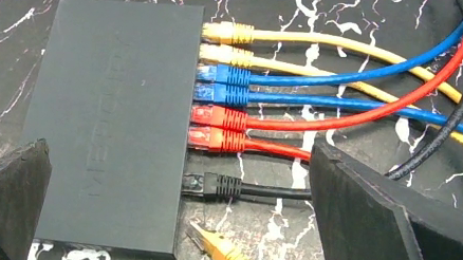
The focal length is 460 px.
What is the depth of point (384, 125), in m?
0.291
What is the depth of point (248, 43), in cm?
31.9
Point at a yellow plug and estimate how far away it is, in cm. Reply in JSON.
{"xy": [226, 33], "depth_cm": 30.4}
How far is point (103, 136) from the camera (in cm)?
26.7
